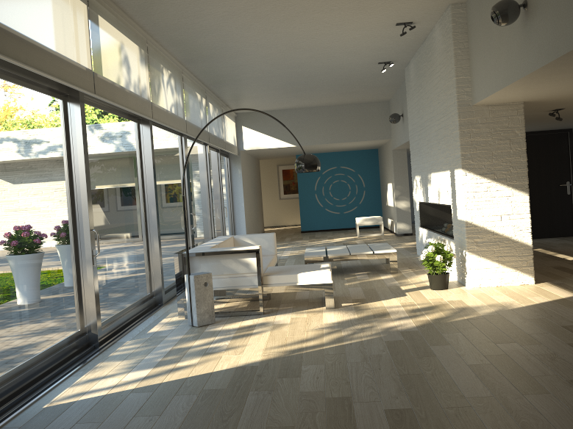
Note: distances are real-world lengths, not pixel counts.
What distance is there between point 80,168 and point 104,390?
2026 millimetres

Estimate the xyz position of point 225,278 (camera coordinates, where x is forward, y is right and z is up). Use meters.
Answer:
(6.43, -0.60, -0.63)

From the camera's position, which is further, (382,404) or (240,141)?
(240,141)

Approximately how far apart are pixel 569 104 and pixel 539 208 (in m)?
4.65

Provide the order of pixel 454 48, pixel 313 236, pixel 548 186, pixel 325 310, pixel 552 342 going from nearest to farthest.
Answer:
pixel 552 342 < pixel 325 310 < pixel 454 48 < pixel 548 186 < pixel 313 236

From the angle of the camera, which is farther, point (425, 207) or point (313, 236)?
point (313, 236)

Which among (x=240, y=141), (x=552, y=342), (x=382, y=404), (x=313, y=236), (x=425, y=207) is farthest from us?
(x=313, y=236)

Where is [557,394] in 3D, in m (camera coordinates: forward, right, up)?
(3.48, 1.43, -0.95)

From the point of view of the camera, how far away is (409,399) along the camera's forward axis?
3.57 meters

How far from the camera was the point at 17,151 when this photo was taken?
4.45 m

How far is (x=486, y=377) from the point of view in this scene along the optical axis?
152 inches

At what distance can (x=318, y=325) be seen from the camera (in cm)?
567

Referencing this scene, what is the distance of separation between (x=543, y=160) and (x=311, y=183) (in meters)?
7.47

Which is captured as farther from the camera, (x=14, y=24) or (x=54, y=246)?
(x=54, y=246)

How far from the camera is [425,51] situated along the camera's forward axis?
28.5ft

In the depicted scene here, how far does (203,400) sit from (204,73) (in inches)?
271

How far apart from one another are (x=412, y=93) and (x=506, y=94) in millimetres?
3866

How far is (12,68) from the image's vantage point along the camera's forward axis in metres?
4.36

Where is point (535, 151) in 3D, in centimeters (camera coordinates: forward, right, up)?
(1190, 452, 114)

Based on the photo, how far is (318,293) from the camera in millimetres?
7406

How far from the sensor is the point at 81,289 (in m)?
5.41

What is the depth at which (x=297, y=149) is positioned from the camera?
15934 millimetres

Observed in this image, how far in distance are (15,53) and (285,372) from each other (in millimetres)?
2631
